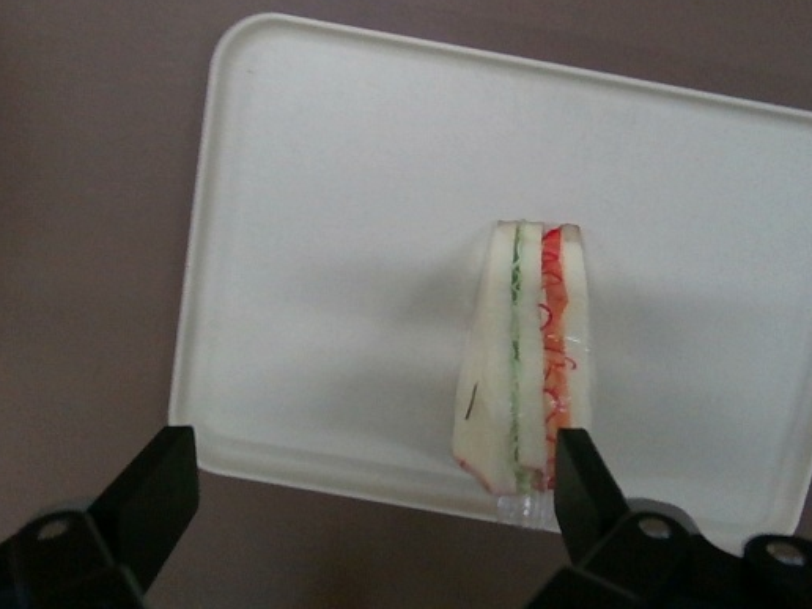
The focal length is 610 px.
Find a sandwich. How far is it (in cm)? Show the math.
Location: (529, 356)
Endpoints: (516, 495), (535, 224)
Size in pixels = sqrt((535 - 516)^2 + (495 - 224)^2) = 272 px
Actual size: about 13.9 cm
Depth = focal length * actual size / size in pixels = 610 * 13.9 / 272 = 31.2 cm
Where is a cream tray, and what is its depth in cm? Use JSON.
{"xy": [329, 169], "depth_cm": 33.8}
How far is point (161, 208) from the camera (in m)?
0.345
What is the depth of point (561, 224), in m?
0.338
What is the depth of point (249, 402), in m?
0.357
